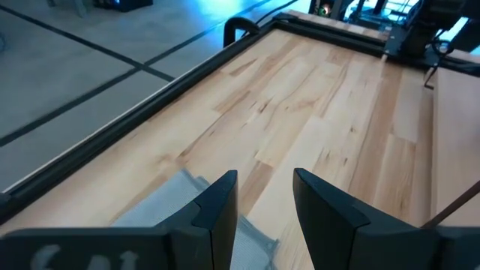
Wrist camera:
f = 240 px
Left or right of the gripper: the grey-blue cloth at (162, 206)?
Left.
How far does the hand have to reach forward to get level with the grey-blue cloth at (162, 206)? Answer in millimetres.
Approximately 132 mm.
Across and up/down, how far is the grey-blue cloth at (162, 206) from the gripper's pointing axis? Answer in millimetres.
Left by 100 mm / down by 110 mm.
